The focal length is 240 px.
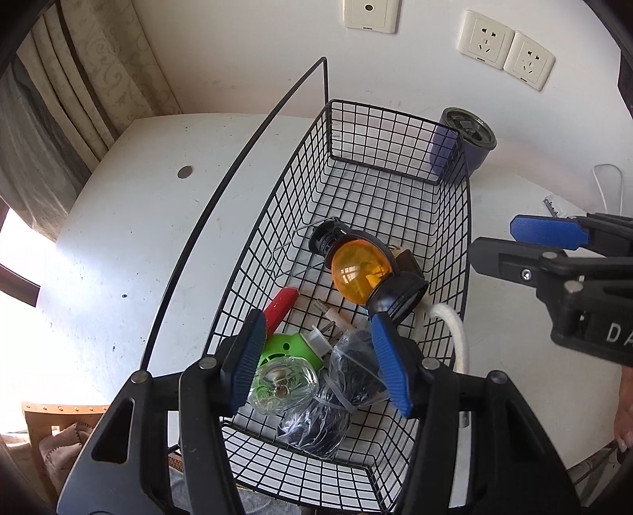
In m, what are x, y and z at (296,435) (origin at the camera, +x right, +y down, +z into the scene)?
(-0.016, 0.136, 0.146)

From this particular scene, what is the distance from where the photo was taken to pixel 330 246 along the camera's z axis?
0.208 metres

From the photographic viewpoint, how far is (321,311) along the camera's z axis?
0.221m

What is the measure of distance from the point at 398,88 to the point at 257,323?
0.427 meters

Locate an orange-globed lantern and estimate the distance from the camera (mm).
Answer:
(358,271), 184 mm

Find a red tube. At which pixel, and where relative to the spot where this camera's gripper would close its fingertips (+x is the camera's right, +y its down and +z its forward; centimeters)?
[278,307], offset (-3.3, 1.0, 7.4)

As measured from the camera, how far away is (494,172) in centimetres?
28.7

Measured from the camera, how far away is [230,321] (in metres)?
0.223

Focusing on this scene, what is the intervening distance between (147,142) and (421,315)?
1.691ft

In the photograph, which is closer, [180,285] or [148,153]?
[180,285]

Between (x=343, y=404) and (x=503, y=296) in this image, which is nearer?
(x=343, y=404)

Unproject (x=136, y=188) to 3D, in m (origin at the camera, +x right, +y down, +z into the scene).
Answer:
(-0.286, -0.105, 0.297)

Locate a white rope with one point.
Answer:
(454, 332)

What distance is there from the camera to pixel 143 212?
0.278 m

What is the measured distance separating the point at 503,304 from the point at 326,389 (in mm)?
216

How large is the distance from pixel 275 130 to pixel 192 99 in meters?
0.332

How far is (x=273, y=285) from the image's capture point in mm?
237

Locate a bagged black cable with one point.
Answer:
(328, 412)

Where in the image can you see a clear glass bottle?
(283,384)

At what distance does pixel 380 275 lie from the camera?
17.8 centimetres

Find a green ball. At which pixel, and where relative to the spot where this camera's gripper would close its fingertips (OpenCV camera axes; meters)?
(285,350), offset (-0.025, 0.040, 0.049)

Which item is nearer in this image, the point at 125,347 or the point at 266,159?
the point at 125,347

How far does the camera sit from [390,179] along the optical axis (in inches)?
11.19
